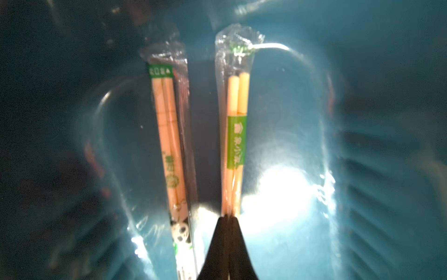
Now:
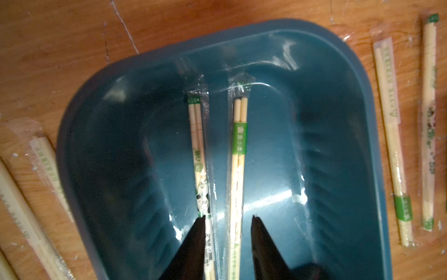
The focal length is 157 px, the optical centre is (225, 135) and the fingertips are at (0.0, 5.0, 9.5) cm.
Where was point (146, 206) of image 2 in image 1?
[97, 235]
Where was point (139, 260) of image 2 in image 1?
out of view
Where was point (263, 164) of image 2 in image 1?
[274, 175]
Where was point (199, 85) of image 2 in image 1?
[169, 45]
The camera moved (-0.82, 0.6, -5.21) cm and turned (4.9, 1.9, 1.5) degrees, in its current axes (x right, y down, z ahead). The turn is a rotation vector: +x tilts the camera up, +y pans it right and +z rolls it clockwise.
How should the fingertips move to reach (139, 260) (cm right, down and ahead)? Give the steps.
Same point in image 1: out of view, so can't triangulate
Estimated depth ≈ 10.7 cm
Right of the camera ≈ -5.9 cm
Down from the camera ≈ 8.0 cm
Offset = (right, down, depth) - fingertips = (-5.9, 8.0, 10.7) - (0.0, 5.0, 9.5) = (-5.9, 3.0, 1.2) cm
Would the fingertips close on that exact spot? no
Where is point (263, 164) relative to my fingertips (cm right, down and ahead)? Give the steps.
Same point in image 1: (274, 175)
Lens distortion: small
Corrected for the turn = (274, 175) rotated by (-4.9, -1.9, -1.5) degrees = (271, 188)
Parallax in y = 188 - 164 = 24 px
Pixels from centre = 188 - 135 = 53 px
Depth = (focal length · move down - pixels from centre · move ahead) / parallax = (157 · 0.6 - 53 · (-5.21)) / 24 = (94.2 - (-276.13)) / 24 = 370.33 / 24 = 15.4 cm
Right of the camera ≈ 3.7 cm
Down from the camera ≈ 2.6 cm
Offset = (right, down, depth) - fingertips = (3.7, 2.6, 15.4) - (0.0, 5.0, 9.5) = (3.7, -2.4, 5.9) cm
Would the fingertips close on that exact spot? no
